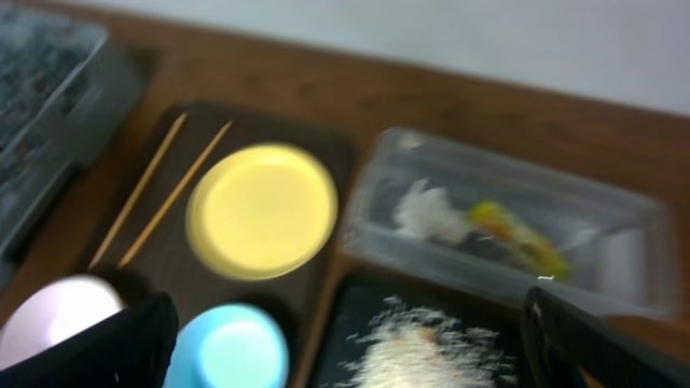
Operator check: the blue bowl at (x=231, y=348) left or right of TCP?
Left.
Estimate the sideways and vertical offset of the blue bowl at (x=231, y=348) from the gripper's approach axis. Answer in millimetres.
Left: 125 millimetres; down: 249 millimetres.
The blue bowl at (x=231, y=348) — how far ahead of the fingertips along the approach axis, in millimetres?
209 millimetres.
